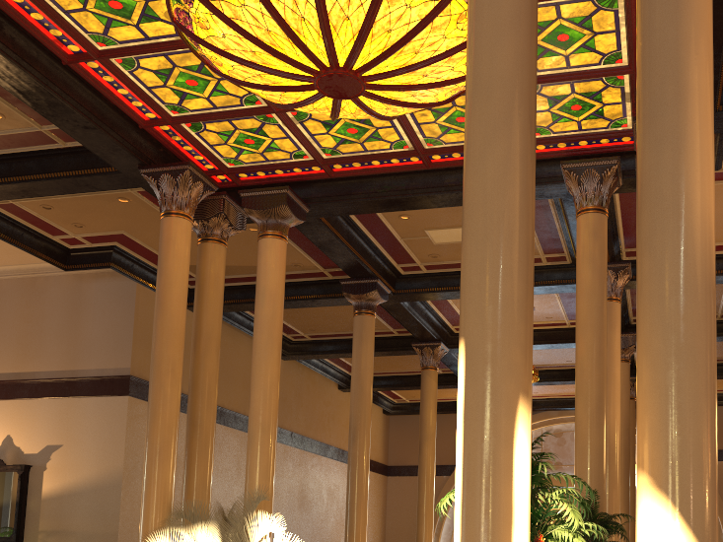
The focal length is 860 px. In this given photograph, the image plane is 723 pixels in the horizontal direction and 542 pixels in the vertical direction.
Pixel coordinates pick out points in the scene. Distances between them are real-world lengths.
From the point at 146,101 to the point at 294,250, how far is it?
455 cm

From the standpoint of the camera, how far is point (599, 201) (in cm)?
983

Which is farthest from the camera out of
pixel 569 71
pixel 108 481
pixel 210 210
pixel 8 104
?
pixel 108 481

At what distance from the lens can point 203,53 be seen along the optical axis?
8.63 meters

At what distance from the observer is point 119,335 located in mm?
14752

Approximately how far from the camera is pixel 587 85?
902 cm

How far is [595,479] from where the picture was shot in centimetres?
880

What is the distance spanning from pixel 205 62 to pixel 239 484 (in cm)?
1055

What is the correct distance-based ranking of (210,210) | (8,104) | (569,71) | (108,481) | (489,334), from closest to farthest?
(489,334), (569,71), (8,104), (210,210), (108,481)

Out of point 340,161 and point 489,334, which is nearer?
point 489,334

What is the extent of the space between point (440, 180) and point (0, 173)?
5.34 m

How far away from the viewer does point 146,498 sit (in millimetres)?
9592

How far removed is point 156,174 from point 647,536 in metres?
8.43

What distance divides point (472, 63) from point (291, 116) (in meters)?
5.84

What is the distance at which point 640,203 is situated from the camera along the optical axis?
12.9ft

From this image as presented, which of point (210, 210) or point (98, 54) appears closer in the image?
point (98, 54)

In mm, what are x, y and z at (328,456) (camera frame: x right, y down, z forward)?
(-837, 4741, 21979)

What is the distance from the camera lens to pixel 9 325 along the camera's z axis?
15.6 metres

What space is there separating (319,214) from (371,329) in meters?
2.90

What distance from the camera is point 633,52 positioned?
329 inches

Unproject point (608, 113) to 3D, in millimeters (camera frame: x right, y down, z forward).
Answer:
(2619, -1673, 9497)

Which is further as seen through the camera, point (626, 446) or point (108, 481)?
point (626, 446)

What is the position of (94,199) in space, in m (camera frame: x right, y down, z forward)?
(-3.58, -0.88, 12.60)
